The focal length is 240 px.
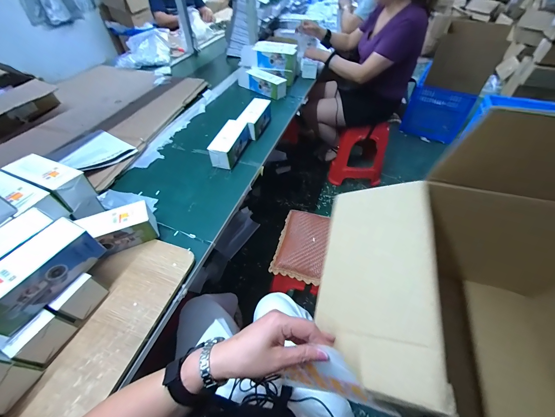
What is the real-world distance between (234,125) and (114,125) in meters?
0.49

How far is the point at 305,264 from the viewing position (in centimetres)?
84.0

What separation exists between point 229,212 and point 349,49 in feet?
4.52

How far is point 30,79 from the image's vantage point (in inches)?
38.23

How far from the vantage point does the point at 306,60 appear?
4.107 feet

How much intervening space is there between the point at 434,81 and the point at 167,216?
91.43 inches

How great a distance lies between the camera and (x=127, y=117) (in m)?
0.98

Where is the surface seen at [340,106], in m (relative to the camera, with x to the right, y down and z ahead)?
(0.361, -0.578, 1.354)

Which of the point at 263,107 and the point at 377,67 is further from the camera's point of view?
the point at 377,67

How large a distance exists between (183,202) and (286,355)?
52.8 centimetres

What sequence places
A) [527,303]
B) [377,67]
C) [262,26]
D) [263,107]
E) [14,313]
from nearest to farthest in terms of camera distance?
[14,313] < [527,303] < [263,107] < [377,67] < [262,26]

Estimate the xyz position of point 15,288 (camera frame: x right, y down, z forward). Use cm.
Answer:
(-39.7, 12.1, 36.0)

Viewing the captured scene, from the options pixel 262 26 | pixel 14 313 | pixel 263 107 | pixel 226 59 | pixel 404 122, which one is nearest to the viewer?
pixel 14 313

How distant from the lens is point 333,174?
67.76 inches

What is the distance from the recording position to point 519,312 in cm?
61.8

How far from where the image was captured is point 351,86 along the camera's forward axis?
1357mm

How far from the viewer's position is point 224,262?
1371 millimetres

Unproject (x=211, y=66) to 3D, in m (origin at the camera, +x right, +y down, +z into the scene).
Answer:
(-0.445, -0.946, 1.592)

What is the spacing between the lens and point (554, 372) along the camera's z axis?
0.53 m

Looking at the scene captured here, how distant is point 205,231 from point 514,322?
33.14 inches

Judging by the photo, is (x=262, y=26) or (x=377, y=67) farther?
(x=262, y=26)

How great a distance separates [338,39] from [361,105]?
450 mm

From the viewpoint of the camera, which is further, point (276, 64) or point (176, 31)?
point (176, 31)
